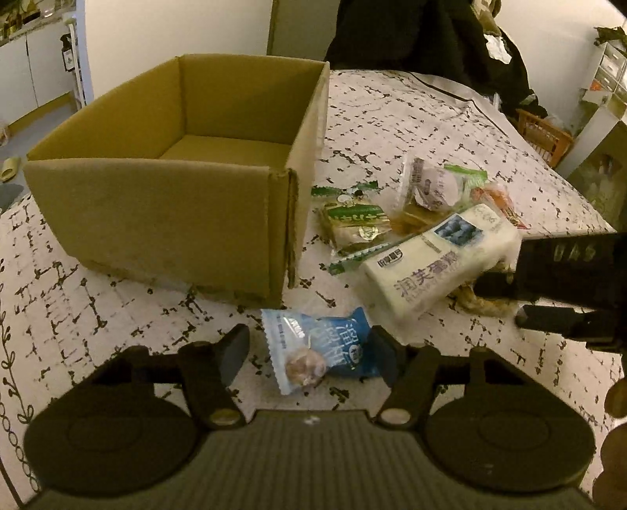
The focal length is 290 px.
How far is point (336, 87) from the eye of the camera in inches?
15.71

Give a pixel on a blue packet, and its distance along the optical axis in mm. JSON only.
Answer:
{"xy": [317, 348], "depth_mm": 137}

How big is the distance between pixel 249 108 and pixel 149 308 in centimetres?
20.6

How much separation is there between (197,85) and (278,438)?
0.985ft

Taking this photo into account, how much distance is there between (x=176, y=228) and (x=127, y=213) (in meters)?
0.026

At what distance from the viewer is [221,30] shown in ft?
3.196

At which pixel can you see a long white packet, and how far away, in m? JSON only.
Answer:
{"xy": [438, 258], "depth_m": 0.163}

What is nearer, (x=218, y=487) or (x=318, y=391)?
(x=218, y=487)

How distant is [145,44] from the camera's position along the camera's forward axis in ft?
2.551

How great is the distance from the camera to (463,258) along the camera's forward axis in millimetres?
159

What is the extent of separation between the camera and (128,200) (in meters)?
0.103

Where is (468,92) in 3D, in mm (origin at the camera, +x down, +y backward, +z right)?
(-333, -441, 312)

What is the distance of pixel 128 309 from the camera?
0.508ft

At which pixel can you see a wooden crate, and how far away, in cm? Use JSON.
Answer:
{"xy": [542, 133], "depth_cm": 39.9}

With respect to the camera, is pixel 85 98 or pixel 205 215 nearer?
pixel 205 215

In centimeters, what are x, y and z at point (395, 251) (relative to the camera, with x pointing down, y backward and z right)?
(-0.7, -17.3, 5.2)

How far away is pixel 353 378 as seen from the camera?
0.471ft

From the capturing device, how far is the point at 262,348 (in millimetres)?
150

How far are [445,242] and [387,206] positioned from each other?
0.083 m
